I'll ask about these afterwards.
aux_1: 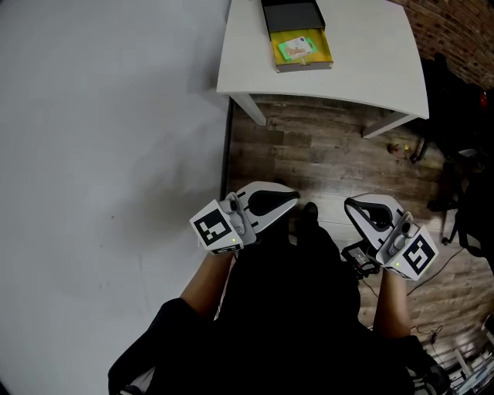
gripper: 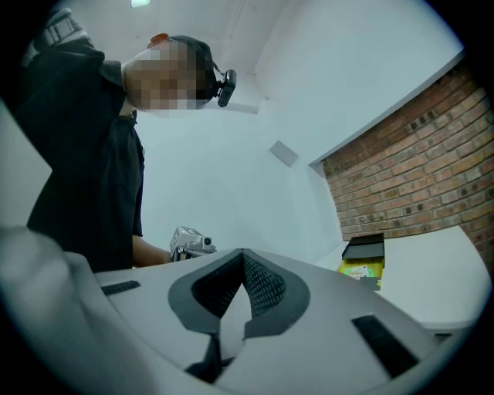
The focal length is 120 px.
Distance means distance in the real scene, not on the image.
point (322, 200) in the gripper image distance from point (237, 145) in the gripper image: 80.0 centimetres
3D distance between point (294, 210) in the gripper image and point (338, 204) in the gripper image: 36.7 centimetres
